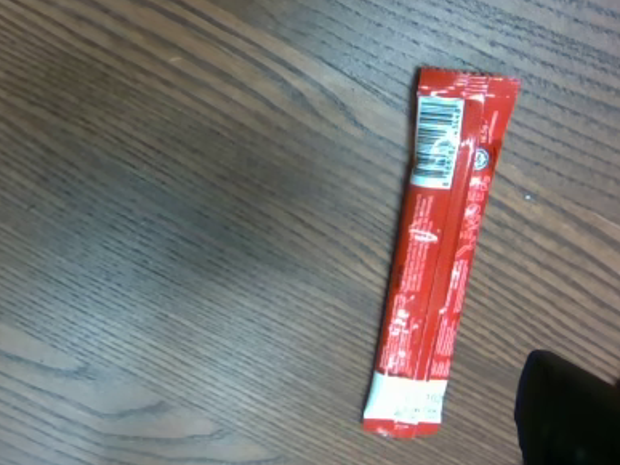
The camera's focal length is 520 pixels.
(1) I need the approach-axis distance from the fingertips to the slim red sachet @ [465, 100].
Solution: Approximately 11.3 cm.
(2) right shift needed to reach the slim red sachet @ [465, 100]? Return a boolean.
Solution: true
